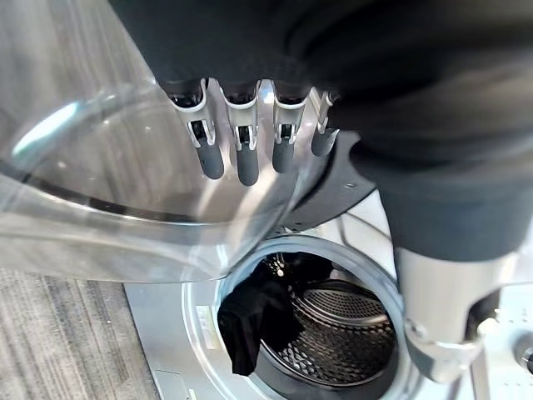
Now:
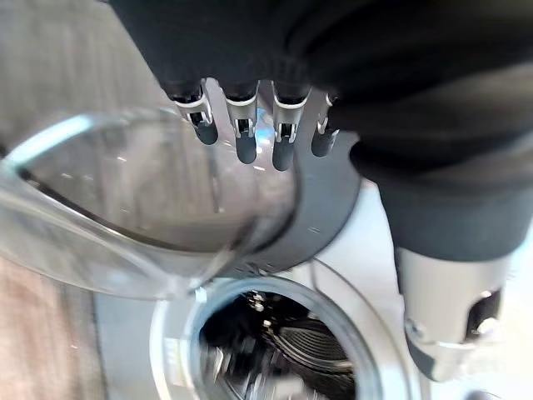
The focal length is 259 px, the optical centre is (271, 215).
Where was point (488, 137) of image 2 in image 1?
on the gripper
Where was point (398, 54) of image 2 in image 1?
on the gripper
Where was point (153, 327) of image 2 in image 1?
[184, 298]
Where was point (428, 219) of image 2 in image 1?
on the gripper
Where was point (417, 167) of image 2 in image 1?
on the gripper
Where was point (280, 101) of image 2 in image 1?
on the gripper
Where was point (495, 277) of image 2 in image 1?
on the gripper
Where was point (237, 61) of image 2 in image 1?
on the gripper
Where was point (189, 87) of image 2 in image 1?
on the gripper
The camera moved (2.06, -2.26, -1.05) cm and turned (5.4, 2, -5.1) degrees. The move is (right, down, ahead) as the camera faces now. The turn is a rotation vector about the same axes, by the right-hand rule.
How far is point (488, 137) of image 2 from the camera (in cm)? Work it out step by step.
In image 1: it moves with the camera, so can't triangulate
Estimated depth ≈ 4.9 cm
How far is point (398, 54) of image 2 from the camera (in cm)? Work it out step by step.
In image 1: it moves with the camera, so can't triangulate
Estimated depth ≈ 4.5 cm
